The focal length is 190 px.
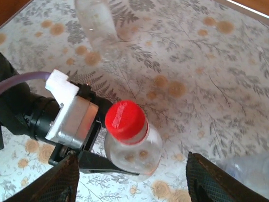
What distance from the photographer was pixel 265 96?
0.39 metres

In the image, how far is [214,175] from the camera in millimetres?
68

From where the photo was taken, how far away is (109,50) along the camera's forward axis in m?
0.43

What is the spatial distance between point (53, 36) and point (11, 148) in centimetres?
29.8

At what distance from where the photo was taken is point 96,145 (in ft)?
1.25

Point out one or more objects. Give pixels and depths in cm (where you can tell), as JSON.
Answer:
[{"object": "bluish clear bottle", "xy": [258, 171]}, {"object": "flowery table", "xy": [205, 55], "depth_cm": 43.1}, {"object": "small clear plastic bottle", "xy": [135, 152]}, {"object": "round red screw cap", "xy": [124, 119], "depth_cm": 14.9}]

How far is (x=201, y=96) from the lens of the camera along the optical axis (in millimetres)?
397

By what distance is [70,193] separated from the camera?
0.08 metres

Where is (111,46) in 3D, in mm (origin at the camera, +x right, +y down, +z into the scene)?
(-53, -121, 416)

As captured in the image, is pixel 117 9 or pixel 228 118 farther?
pixel 117 9

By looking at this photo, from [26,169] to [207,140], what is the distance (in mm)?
371

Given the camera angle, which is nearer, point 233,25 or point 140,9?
point 233,25

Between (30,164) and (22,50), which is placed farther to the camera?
(22,50)

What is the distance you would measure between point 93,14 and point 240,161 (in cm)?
37.5

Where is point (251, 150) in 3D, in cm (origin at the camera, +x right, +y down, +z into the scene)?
(21.9, 9.2, 35.2)

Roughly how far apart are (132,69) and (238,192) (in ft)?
1.29

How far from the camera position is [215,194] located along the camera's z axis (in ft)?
0.22

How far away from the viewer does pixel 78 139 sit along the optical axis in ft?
0.57
